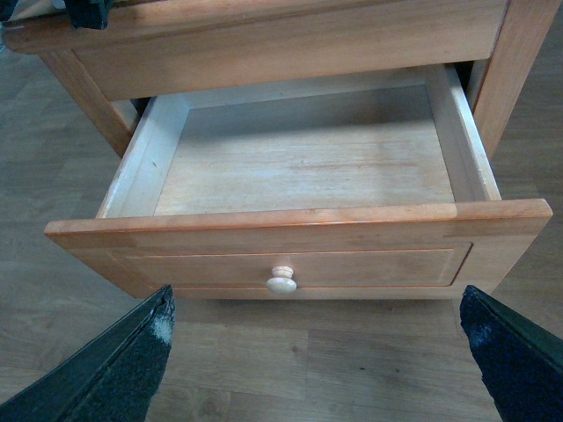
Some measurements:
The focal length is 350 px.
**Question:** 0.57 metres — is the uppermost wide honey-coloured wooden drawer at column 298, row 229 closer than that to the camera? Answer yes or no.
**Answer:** Yes

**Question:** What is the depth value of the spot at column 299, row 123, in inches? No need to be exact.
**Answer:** About 18 inches

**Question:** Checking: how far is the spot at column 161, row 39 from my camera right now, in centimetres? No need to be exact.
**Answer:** About 30 centimetres

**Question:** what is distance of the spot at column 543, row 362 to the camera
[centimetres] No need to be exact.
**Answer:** About 7 centimetres

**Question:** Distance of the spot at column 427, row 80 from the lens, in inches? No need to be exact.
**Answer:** About 17 inches

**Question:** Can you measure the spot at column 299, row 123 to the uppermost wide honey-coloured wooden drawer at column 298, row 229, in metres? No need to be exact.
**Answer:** About 0.25 metres

